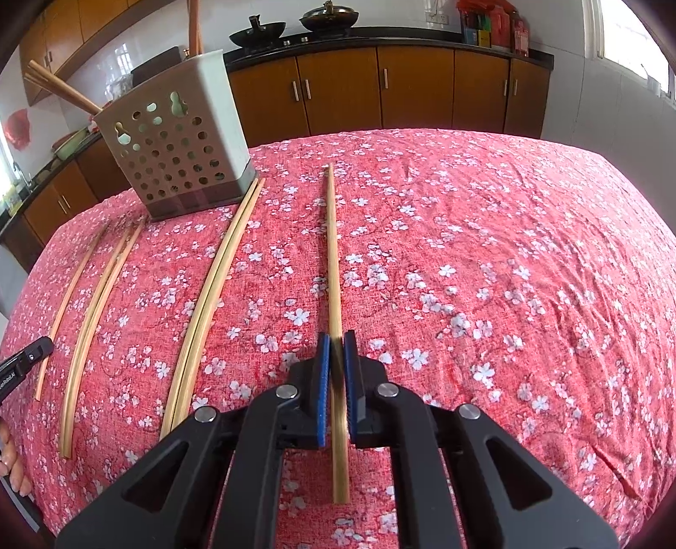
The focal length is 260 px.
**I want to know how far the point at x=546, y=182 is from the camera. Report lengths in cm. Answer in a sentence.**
Along the camera's viewing axis, the point at x=546, y=182 is 21cm out.

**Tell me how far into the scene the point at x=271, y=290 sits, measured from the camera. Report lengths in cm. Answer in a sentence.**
From the viewpoint of this photo, the point at x=271, y=290 is 15cm away.

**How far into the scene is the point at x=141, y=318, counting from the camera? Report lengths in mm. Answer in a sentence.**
The camera is separated from the point at x=141, y=318 by 149mm.

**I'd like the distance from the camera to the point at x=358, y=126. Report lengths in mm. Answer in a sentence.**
The camera sees the point at x=358, y=126 at a depth of 1180mm.

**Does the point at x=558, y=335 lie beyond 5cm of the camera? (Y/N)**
Y

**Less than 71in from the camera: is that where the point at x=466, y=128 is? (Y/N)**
Y

